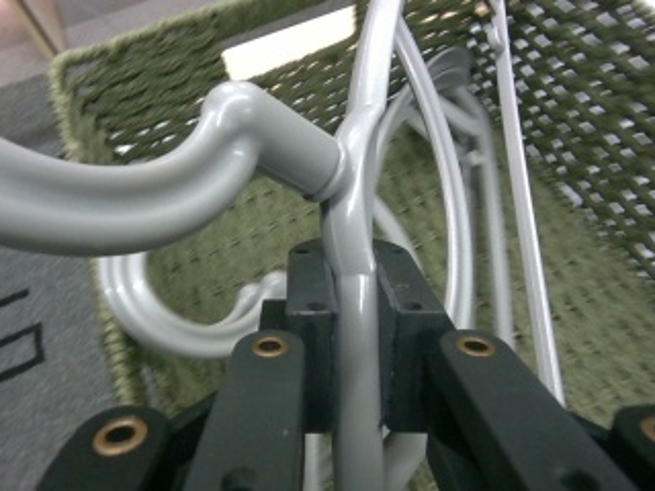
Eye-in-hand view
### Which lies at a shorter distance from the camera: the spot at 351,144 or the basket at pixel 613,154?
The spot at 351,144.

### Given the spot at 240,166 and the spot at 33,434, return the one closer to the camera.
The spot at 240,166.

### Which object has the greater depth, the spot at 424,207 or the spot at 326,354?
The spot at 424,207.

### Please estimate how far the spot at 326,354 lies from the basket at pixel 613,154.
About 0.233 m.

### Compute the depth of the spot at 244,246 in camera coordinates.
About 0.281 m.

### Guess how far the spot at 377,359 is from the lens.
About 0.084 m.

